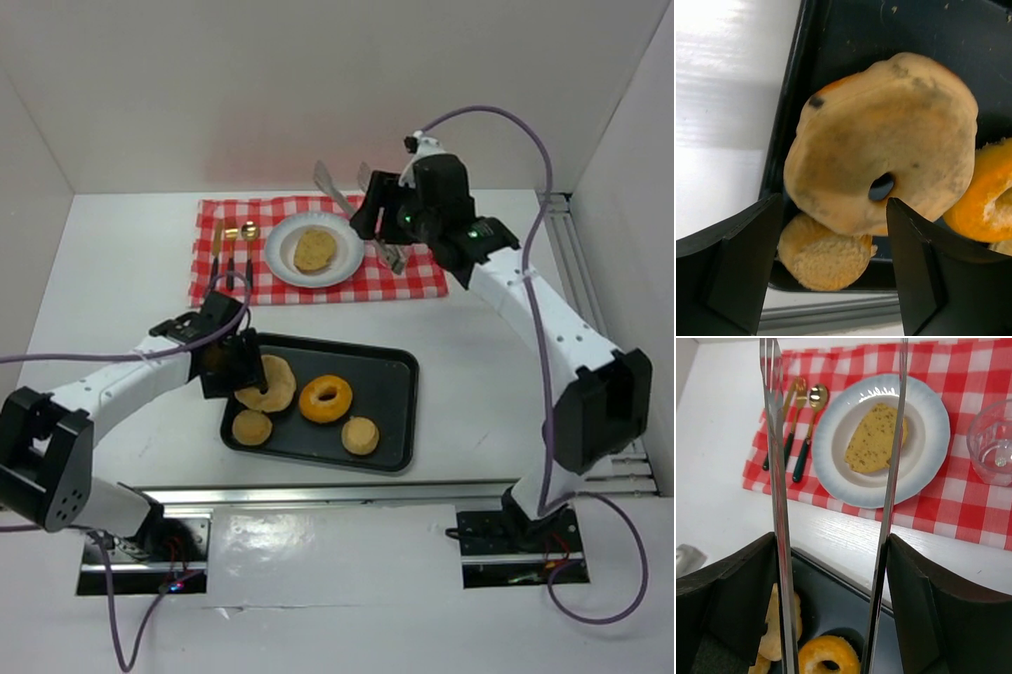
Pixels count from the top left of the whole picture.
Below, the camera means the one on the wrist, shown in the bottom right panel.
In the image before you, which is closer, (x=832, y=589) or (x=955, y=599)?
(x=955, y=599)

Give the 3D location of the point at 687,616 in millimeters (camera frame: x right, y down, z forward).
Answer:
(-36, 25, 62)

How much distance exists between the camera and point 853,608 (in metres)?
0.413

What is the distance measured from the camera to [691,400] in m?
0.671

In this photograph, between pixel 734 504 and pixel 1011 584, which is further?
pixel 734 504

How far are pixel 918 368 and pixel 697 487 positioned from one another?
50.6 cm

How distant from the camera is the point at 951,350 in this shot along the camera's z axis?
412mm

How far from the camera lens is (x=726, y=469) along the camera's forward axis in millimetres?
576

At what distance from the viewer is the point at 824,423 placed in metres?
0.446

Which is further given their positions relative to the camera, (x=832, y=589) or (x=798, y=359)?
(x=798, y=359)

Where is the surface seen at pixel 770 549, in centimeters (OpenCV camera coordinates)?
(-3.5, 2.1, 13.1)

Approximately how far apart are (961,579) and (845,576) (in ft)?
1.156

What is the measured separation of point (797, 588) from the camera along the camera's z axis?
0.457 m

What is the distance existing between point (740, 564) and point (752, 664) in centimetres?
4.4

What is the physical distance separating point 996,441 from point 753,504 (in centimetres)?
41.8

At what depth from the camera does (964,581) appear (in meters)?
0.085

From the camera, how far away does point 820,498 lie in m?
0.452
